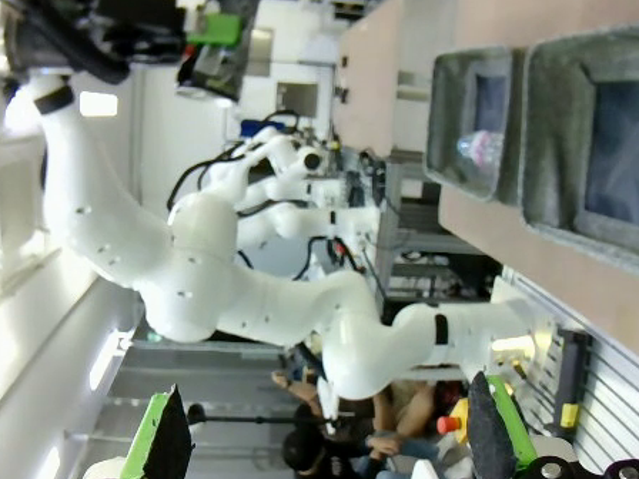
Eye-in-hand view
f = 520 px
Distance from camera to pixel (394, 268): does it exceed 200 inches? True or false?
False

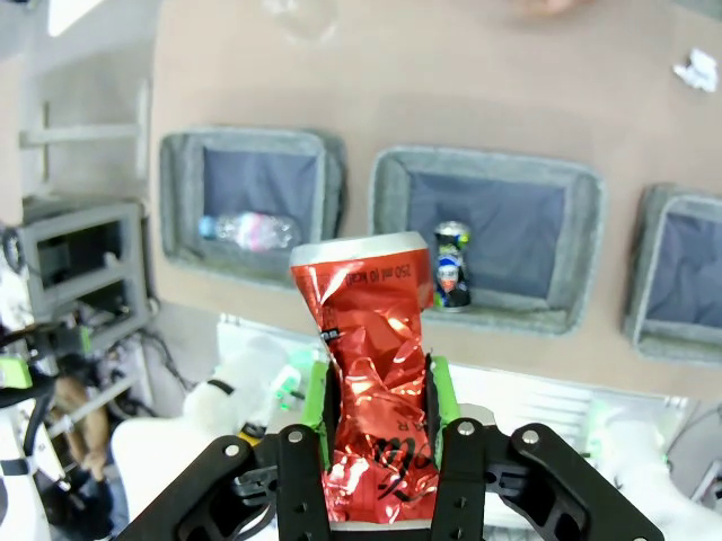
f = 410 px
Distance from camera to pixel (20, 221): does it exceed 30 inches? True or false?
True

